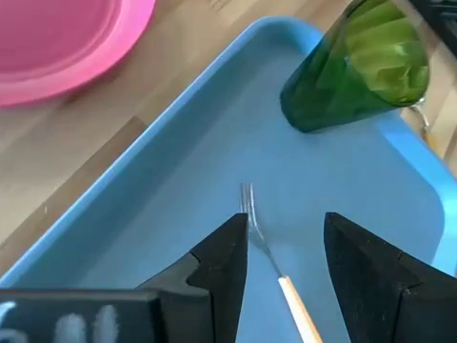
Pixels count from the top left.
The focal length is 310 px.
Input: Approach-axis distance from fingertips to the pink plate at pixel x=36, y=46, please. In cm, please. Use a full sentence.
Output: Projected onto the approach axis, the distance from the fingertips to the pink plate at pixel x=36, y=46 comes to 15.1 centimeters.
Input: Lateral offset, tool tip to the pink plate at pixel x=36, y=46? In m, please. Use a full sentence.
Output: The lateral move that lines the hand up with the pink plate at pixel x=36, y=46 is 0.180 meters to the left.
